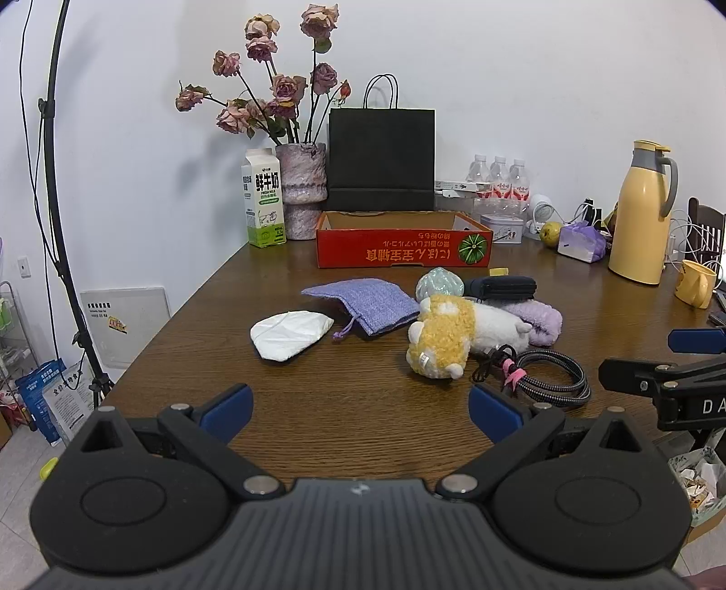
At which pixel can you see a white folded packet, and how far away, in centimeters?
(290, 333), 37.3 centimeters

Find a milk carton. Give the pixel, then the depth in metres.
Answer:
[265,204], 0.744 metres

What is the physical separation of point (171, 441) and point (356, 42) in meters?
0.99

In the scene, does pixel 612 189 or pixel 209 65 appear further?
pixel 612 189

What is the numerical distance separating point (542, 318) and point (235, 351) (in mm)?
350

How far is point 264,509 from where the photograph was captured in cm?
5.0

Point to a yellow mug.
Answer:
[694,284]

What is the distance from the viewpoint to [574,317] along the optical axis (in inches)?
16.74

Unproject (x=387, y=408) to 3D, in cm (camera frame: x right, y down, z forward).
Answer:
(2.2, 9.0, 27.8)

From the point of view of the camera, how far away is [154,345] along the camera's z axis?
365 millimetres

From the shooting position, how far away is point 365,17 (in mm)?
689

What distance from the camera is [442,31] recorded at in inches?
27.76

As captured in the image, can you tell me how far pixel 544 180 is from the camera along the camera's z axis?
88.4cm

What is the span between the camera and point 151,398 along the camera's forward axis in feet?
0.90

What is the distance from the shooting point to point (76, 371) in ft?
3.36

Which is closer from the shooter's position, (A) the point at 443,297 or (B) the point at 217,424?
(B) the point at 217,424

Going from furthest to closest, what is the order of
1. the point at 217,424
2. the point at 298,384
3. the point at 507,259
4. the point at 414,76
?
the point at 414,76 > the point at 507,259 > the point at 298,384 > the point at 217,424

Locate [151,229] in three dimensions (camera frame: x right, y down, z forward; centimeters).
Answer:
(-66.4, -23.2, 90.6)

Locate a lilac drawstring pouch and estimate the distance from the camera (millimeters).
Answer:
(368,304), 390 millimeters

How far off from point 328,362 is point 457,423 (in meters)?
0.15

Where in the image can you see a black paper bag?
[381,158]

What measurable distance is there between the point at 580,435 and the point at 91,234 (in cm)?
132.5
